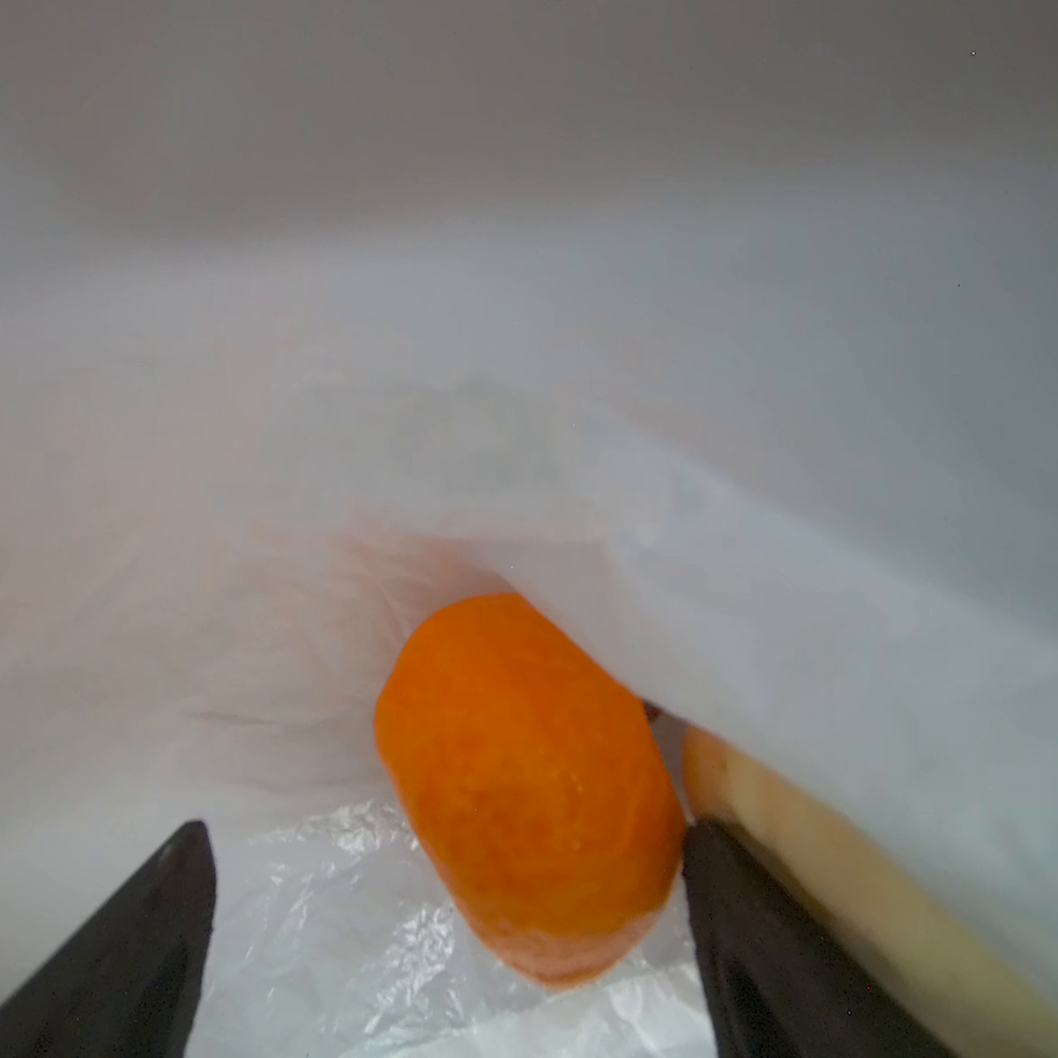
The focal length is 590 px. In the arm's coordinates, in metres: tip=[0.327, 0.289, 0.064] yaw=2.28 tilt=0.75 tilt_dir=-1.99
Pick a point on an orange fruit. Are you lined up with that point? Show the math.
Orange fruit: at (523, 778)
Where the gripper would land if it went straight down: (455, 857)
Gap right in the image ~ 0.012 m
Gap up in the image ~ 0.012 m
Image right, in the arm's axes = (cos(yaw), sin(yaw)) = (cos(2.28), sin(2.28)) = (-0.651, 0.759)
Image up, in the arm's axes = (-sin(yaw), cos(yaw)) = (-0.759, -0.651)
Move = gap right * image right + gap up * image up = 0.012 * (-0.651, 0.759) + 0.012 * (-0.759, -0.651) = (-0.017, 0.001) m
Goal = tip + move = (0.327, 0.289) + (-0.017, 0.001) = (0.310, 0.290) m
Distance to move = sqrt((-0.017)**2 + 0.001**2) = 0.017 m
Lined up (within 0.02 m)? 0.017 < 0.02, so yes
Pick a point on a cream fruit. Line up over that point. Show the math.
Cream fruit: at (805, 844)
Where the gripper would land if it went straight down: (455, 857)
Gap right in the image ~ 0.049 m
Gap up in the image ~ 0.008 m
Image right, in the arm's axes = (cos(yaw), sin(yaw)) = (cos(2.28), sin(2.28)) = (-0.651, 0.759)
Image up, in the arm's axes = (-sin(yaw), cos(yaw)) = (-0.759, -0.651)
Move = gap right * image right + gap up * image up = 0.049 * (-0.651, 0.759) + 0.008 * (-0.759, -0.651) = (-0.038, 0.032) m
Goal = tip + move = (0.327, 0.289) + (-0.038, 0.032) = (0.289, 0.321) m
Distance to move = sqrt((-0.038)**2 + 0.032**2) = 0.050 m
Lined up already (within 0.02 m)? 0.050 >= 0.02, so no
